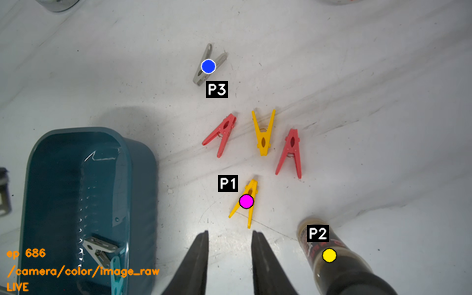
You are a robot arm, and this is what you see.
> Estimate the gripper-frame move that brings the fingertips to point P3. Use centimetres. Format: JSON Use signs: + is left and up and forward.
{"left_cm": 3.5, "up_cm": 7.9, "forward_cm": 19.7}
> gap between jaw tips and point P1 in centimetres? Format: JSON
{"estimate_cm": 11.2}
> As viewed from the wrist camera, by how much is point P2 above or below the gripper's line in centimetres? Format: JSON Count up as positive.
{"up_cm": -3.6}
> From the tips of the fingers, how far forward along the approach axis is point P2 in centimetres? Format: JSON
{"estimate_cm": 1.6}
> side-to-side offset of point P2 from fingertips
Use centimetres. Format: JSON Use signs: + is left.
{"left_cm": -7.4}
